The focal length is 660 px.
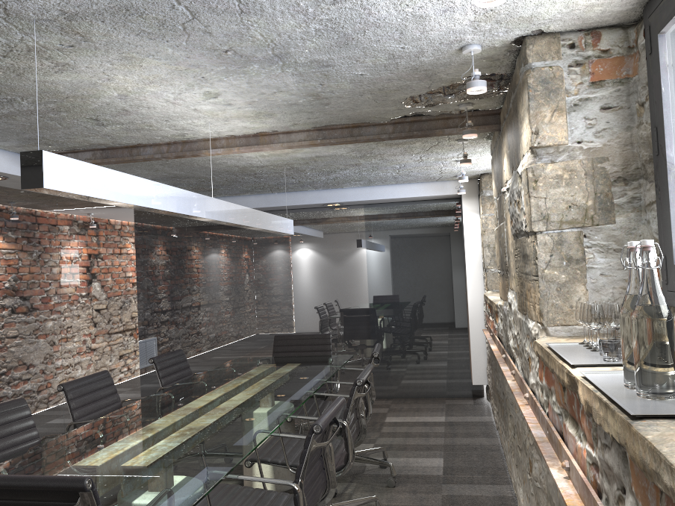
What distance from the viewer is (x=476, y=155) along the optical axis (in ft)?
16.3

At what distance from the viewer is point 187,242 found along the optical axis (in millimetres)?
7250

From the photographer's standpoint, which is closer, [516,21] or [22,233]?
[516,21]

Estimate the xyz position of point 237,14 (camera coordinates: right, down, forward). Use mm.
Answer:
(-310, -741, 2040)

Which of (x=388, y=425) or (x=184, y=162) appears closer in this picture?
(x=184, y=162)

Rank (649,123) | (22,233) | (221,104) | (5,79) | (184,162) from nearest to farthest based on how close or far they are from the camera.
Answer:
(649,123)
(5,79)
(221,104)
(184,162)
(22,233)

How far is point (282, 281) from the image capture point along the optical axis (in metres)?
7.06

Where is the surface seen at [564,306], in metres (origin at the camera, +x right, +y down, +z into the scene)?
(0.80, 0.19, 2.35)

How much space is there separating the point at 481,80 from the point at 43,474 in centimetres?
206

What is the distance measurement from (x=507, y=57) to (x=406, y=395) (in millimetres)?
4732

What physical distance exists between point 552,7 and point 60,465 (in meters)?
2.26

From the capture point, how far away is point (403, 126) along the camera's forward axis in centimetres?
368

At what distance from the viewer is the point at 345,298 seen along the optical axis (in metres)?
6.94

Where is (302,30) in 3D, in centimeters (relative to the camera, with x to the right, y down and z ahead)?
(-12, -74, 220)

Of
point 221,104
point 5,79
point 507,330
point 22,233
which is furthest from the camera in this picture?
point 22,233

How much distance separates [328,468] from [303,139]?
1.88 meters

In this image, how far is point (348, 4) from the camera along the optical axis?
201 centimetres

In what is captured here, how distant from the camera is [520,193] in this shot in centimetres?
267

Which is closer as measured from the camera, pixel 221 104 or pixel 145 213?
pixel 221 104

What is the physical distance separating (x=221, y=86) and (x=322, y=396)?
8.72 feet

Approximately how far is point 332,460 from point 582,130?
1.59 m

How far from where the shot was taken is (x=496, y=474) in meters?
4.24

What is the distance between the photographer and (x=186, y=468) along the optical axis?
2.20m
